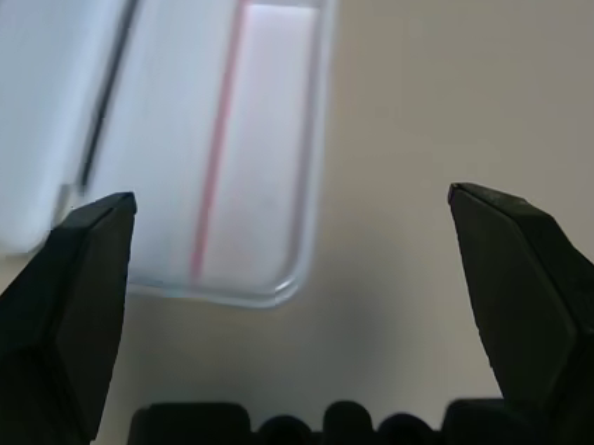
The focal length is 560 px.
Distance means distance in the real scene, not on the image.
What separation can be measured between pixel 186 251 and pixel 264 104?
0.228ft

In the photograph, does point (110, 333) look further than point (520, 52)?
No

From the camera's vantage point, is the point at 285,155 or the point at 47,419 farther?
the point at 285,155

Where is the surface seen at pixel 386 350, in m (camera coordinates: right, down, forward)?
(0.029, 0.042, 0.188)

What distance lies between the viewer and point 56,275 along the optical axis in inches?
3.41

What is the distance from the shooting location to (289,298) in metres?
0.193

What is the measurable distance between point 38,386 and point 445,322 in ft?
0.472

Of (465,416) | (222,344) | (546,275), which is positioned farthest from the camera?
(222,344)

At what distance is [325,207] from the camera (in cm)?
20.6

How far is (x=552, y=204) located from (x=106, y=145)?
17.1 centimetres

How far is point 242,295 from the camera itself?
192 mm

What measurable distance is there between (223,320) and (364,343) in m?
0.047

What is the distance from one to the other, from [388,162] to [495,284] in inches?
4.52

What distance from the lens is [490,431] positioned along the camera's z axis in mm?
65

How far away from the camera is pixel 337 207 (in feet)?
0.677

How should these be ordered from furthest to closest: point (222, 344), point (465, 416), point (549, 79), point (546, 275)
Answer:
point (549, 79)
point (222, 344)
point (546, 275)
point (465, 416)

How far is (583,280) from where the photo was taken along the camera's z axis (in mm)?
86

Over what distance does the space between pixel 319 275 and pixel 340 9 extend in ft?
0.407

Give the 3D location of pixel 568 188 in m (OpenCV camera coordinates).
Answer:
(0.100, -0.013, 0.214)

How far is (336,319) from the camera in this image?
19.1cm

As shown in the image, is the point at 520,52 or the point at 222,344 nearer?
the point at 222,344

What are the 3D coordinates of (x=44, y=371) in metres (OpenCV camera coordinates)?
(-0.036, 0.021, 0.078)

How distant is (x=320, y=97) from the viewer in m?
0.225
